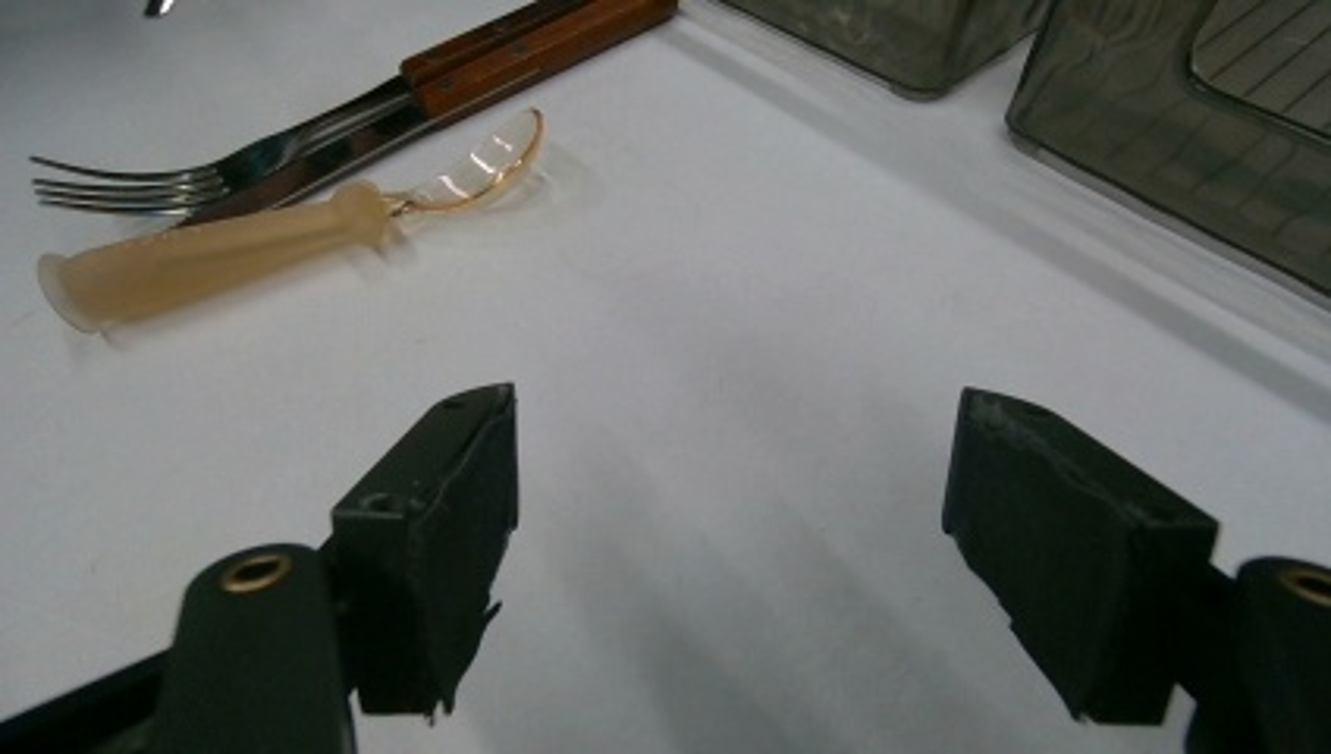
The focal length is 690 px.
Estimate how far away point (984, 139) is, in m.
0.189
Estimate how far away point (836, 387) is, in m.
0.146
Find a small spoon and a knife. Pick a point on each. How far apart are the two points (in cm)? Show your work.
Small spoon: pixel (130, 278), depth ~ 16.8 cm
Knife: pixel (538, 39), depth ~ 22.2 cm
Difference in the image plane ~ 12.5 cm
Depth difference = 22.2 - 16.8 = 5.4 cm
Total distance = sqrt(difference in the image plane**2 + depth difference**2) = sqrt(12.5**2 + 5.4**2) = 13.6 cm
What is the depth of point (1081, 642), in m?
0.069
